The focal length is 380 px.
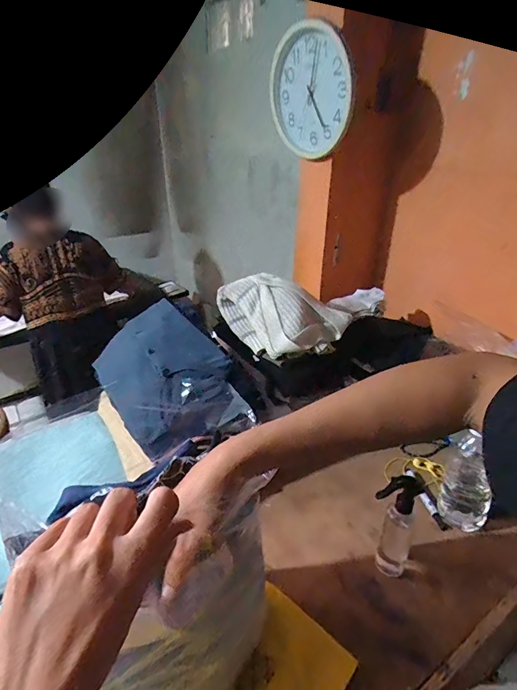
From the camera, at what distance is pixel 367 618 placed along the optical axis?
0.593 meters

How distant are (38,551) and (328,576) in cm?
56.5

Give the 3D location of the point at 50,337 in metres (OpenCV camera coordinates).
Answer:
(-0.896, -0.031, 1.642)

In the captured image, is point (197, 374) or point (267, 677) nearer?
point (267, 677)

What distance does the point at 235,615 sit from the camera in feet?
1.765

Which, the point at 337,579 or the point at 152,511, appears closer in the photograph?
the point at 152,511

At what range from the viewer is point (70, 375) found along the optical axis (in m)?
1.700

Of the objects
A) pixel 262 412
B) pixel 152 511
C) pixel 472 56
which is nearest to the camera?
pixel 152 511

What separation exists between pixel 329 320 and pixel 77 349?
128.7cm

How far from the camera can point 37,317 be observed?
5.161 ft

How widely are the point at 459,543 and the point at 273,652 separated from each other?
369 millimetres

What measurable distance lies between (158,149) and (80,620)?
9.223 ft

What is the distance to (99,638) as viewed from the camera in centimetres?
19.4

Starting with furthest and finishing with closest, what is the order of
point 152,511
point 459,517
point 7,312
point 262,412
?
point 7,312 > point 262,412 > point 459,517 > point 152,511

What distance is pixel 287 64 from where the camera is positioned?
1.129 meters

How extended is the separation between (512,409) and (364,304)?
0.862 metres

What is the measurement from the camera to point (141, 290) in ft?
6.806

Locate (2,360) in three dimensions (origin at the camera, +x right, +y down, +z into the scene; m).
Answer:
(-1.607, 0.100, 2.399)

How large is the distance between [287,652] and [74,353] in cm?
151.7

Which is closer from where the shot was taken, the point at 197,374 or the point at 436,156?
the point at 197,374

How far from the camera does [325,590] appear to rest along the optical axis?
618 mm

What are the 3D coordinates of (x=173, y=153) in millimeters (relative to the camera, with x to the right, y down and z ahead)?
(-547, -1238, 2463)

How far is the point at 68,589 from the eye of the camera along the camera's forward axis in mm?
193
